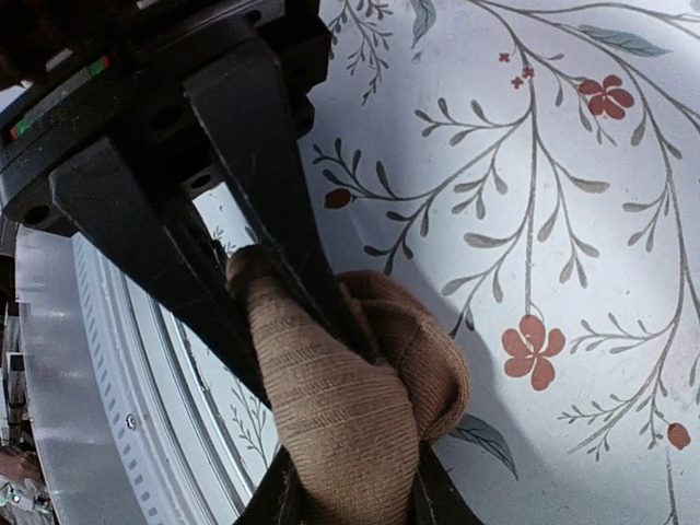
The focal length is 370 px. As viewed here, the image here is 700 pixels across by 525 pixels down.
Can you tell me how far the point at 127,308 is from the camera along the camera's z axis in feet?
0.67

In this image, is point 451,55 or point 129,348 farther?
point 129,348

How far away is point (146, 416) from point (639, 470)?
227 mm

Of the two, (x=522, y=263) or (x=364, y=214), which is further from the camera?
(x=364, y=214)

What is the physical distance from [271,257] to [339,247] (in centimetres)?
4.4

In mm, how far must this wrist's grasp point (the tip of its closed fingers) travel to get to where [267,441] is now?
53

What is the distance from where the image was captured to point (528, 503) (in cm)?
7.9

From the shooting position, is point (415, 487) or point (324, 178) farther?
point (324, 178)

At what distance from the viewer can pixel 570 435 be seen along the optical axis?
0.08m

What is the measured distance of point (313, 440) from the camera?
68 millimetres

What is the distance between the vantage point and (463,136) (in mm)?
103

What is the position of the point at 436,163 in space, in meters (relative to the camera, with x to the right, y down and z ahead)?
(0.025, -0.029, 0.107)

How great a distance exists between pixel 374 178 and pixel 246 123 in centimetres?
5.6

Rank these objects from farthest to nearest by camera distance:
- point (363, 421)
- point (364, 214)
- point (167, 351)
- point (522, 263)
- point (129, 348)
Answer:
point (129, 348) > point (167, 351) > point (364, 214) > point (522, 263) > point (363, 421)

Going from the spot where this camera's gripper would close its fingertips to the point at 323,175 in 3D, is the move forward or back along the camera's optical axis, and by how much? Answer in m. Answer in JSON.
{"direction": "forward", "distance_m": 0.036}

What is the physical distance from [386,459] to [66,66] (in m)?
0.11

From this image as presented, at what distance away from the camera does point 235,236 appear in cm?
15.1

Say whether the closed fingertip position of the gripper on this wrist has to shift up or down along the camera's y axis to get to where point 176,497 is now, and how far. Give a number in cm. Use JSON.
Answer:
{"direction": "down", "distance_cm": 7.7}

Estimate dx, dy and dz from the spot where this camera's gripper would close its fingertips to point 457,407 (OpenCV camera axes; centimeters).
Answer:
(2.6, -1.5, -0.6)

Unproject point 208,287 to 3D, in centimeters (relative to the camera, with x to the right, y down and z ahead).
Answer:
(-3.0, 0.6, 7.4)

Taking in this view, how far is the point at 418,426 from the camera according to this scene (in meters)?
0.08

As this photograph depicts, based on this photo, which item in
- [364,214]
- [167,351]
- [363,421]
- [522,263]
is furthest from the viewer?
[167,351]

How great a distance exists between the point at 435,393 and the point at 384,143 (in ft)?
0.25

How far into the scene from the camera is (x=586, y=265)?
81mm

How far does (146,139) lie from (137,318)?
0.16 meters

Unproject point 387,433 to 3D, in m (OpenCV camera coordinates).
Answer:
(0.007, 0.036, 0.071)

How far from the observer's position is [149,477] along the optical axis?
0.577 ft
